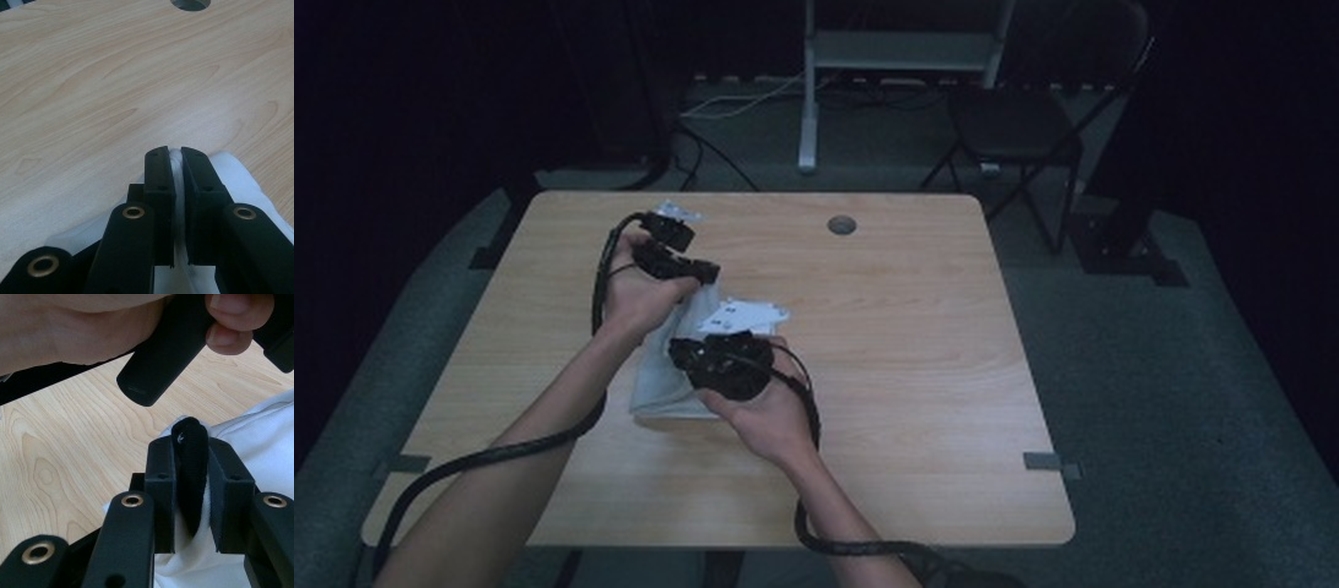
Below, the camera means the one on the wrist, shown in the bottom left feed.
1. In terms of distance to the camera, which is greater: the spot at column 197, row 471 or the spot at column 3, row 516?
the spot at column 3, row 516
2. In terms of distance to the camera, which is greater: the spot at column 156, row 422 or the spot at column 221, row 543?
the spot at column 156, row 422
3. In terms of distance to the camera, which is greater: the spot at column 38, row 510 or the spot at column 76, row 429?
the spot at column 76, row 429
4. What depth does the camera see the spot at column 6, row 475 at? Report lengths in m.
0.277 m
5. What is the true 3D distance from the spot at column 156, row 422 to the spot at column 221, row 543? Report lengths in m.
0.226 m
